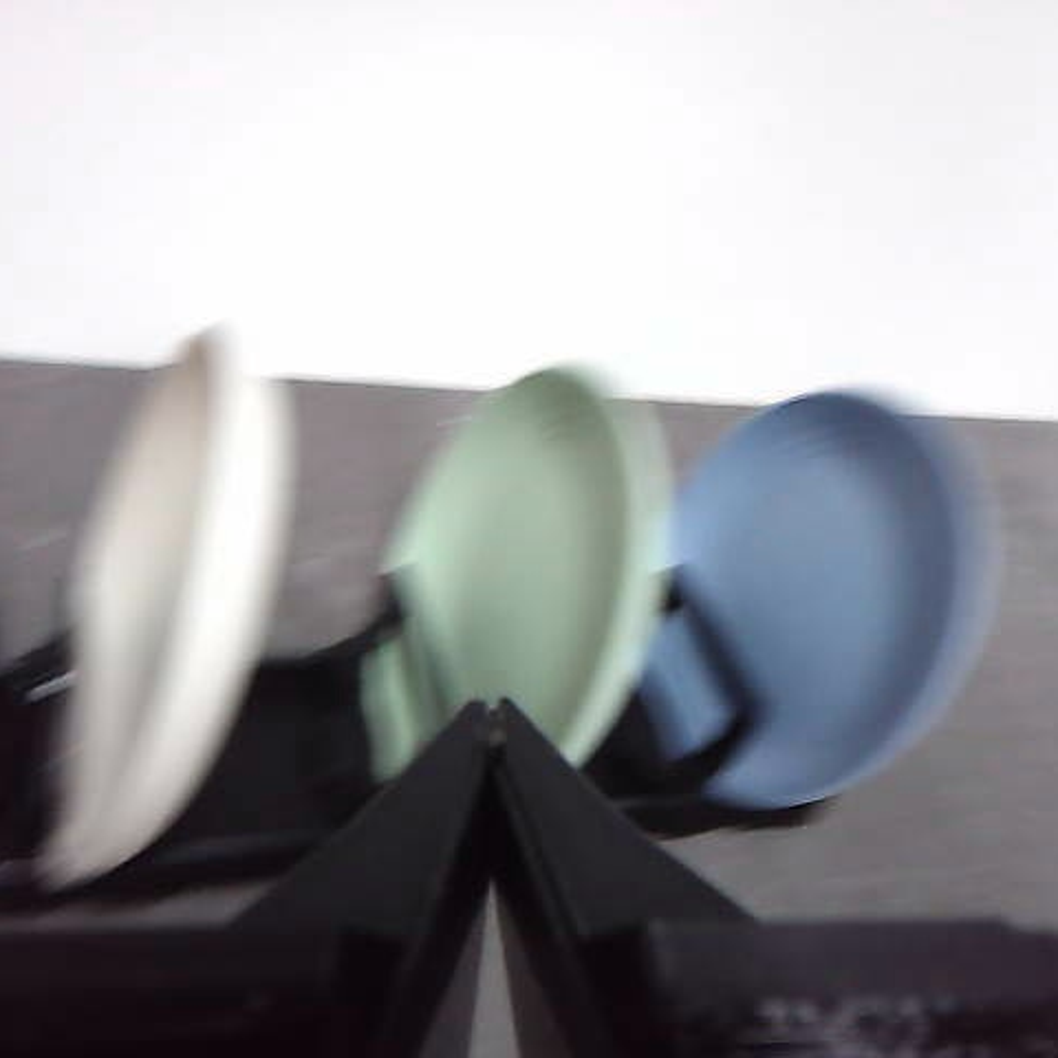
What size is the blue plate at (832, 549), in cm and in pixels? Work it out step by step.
Real size ≈ 18.8 cm
Opposite edges: (812, 395), (860, 780)
Size in pixels = √((860 − 812)² + (780 − 395)²) = 388 px
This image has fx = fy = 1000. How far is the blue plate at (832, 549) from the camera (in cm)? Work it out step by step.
Distance from the camera = focal length × real size / size in pixels = 1000 × 18.8 / 388 = 48.5 cm
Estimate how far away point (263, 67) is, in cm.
62.8
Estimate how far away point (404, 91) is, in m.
0.66
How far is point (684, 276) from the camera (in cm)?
81.3
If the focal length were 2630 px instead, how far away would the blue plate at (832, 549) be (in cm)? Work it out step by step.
Distance from the camera = focal length × real size / size in pixels = 2630 × 18.8 / 388 = 127.4 cm
